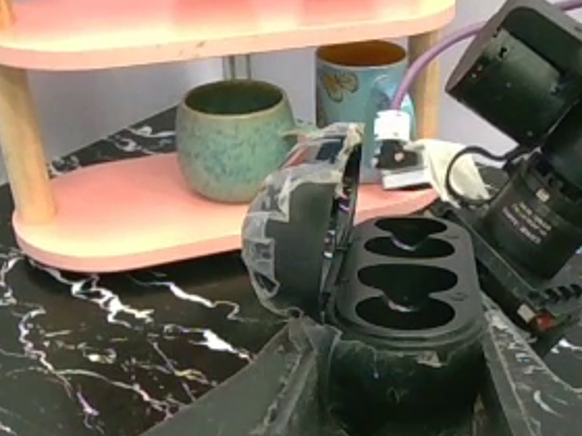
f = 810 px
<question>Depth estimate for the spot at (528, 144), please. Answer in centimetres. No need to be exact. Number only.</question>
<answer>44</answer>
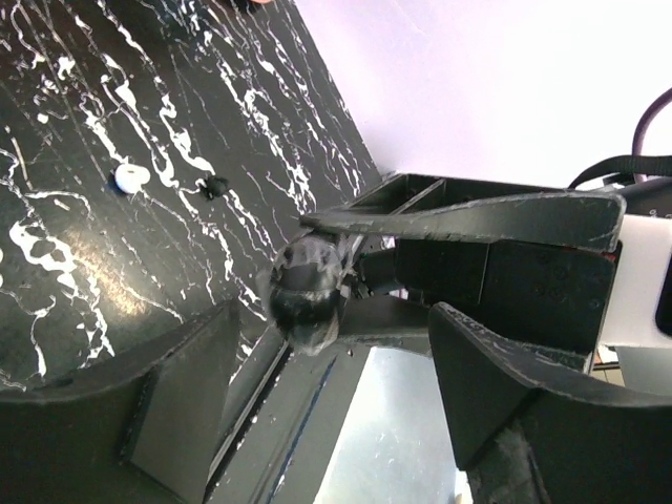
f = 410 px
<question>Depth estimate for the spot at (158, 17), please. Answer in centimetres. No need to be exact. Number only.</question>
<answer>41</answer>
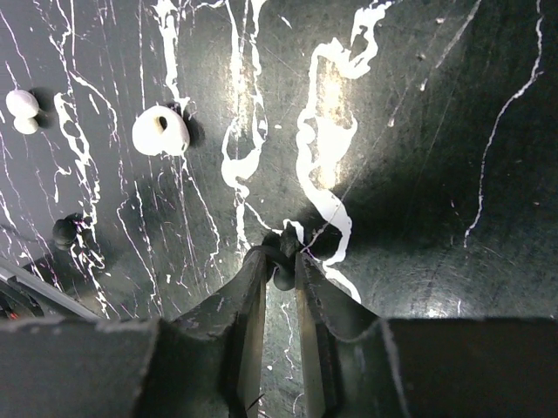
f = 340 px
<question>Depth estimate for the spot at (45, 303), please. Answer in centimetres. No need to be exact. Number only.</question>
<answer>39</answer>
